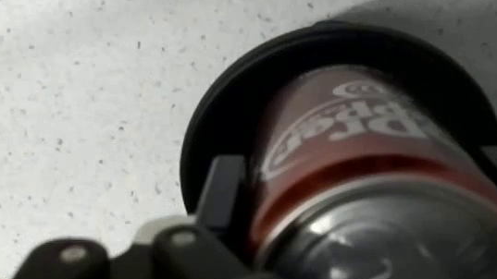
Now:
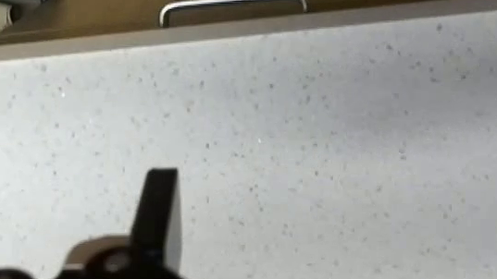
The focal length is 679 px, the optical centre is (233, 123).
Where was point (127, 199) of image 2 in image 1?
out of view
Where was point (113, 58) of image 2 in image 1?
out of view
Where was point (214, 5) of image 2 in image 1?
out of view
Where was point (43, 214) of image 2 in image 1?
out of view
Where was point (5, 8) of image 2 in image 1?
out of view
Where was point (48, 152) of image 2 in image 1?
out of view
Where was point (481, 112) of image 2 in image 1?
out of view
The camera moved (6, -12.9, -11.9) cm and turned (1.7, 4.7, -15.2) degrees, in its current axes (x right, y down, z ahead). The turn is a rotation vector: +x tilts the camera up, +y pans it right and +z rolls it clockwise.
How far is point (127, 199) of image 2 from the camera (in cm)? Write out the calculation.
Match in image 1: out of view, so can't triangulate
Depth by eye ≈ 39.4 cm
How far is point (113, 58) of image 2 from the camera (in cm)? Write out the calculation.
Match in image 1: out of view, so can't triangulate
Depth by eye ≈ 36.1 cm
